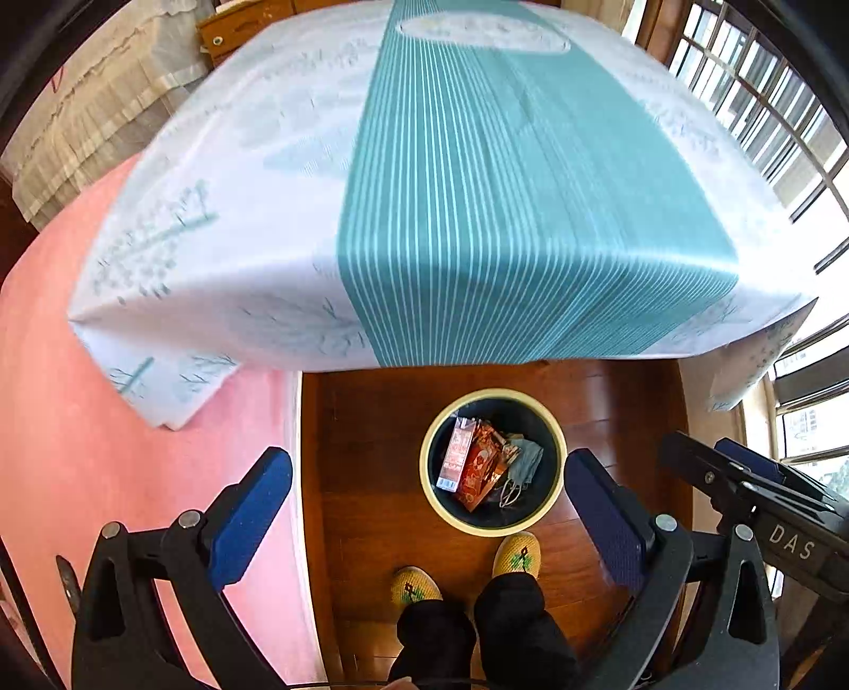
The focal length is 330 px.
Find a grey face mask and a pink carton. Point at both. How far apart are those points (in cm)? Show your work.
Grey face mask: pixel (523, 467), depth ≈ 57.3 cm
Pink carton: pixel (455, 460), depth ≈ 57.8 cm
Offset in the image plane ≈ 13.1 cm
Depth offset = 57.8 - 57.3 = 0.5 cm
Total distance = √(offset in the image plane² + depth offset²) = √(13.1² + 0.5²) = 13.1 cm
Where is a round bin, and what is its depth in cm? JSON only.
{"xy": [431, 491], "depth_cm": 48.0}
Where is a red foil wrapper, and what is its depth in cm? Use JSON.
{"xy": [482, 469], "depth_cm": 56.8}
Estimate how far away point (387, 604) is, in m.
0.617
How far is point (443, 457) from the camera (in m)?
0.616
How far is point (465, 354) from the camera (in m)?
0.226
